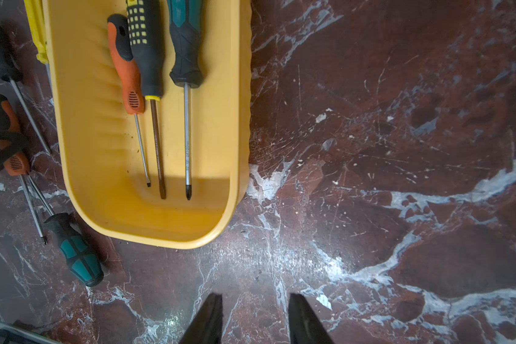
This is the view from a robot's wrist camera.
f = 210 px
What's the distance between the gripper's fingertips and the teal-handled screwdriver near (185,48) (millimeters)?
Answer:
Approximately 185 millimeters.
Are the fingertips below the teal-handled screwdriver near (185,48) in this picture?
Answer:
Yes.
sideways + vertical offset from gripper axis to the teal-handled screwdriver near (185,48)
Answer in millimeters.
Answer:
The gripper should go 59 millimeters left and 106 millimeters up.
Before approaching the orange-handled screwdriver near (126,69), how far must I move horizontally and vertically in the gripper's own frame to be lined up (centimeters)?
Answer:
It's 12.5 centimeters left and 9.1 centimeters up.
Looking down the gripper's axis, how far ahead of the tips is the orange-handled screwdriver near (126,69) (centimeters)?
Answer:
Approx. 16.1 centimeters.
